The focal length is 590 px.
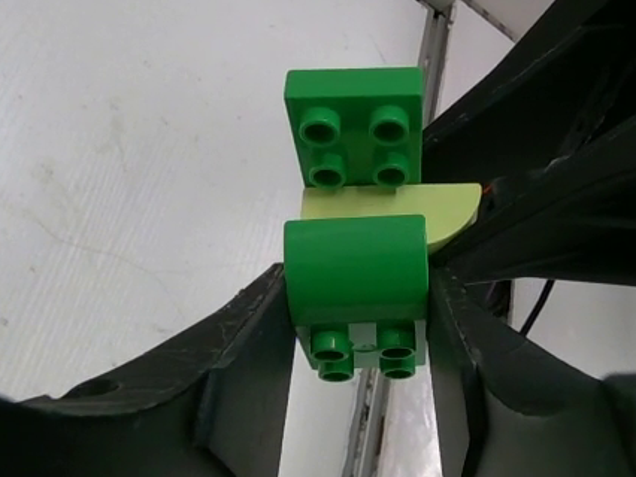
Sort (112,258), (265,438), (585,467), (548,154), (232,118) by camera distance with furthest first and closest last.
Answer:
(232,118) > (112,258) > (548,154) > (265,438) > (585,467)

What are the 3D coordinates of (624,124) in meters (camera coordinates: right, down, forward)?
(0.072, -0.027, 0.130)

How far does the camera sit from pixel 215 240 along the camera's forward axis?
423 mm

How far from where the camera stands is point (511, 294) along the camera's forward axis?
569 millimetres

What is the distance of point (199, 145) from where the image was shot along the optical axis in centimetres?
43.4

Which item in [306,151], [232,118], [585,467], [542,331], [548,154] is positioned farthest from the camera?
[542,331]

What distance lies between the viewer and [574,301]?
0.620m

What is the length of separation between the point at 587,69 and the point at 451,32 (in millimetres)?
514

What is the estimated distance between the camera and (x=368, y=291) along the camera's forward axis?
0.429 ft

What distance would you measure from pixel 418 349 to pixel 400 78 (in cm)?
6.7

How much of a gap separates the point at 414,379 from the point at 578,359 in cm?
22.5

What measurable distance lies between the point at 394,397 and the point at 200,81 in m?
0.290

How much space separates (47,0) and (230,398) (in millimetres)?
398

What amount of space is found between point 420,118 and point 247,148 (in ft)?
1.095

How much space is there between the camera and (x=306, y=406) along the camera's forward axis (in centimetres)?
42.9

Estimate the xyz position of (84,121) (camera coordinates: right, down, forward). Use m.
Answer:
(-0.151, -0.077, 0.395)

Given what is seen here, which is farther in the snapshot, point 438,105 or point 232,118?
point 438,105

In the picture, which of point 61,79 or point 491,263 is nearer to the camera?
point 491,263

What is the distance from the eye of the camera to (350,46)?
21.39 inches

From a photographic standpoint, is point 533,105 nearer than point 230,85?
Yes

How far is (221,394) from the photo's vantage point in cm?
8.6

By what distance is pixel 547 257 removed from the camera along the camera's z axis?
156 millimetres

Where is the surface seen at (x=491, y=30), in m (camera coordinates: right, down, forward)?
(0.207, -0.249, 0.668)
